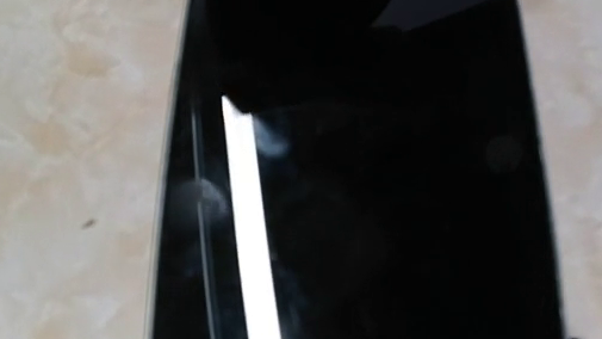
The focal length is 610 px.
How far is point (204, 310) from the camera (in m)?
0.098
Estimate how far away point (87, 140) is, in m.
0.216
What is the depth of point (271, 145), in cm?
10.9
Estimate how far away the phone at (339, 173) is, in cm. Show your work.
Real size ≈ 6.9 cm
Opposite edges: (163, 173), (542, 173)
Apparent size = 542 − 163 = 379 px
Depth = focal length × real size ÷ apparent size = 610 × 6.9 ÷ 379 = 11.1 cm
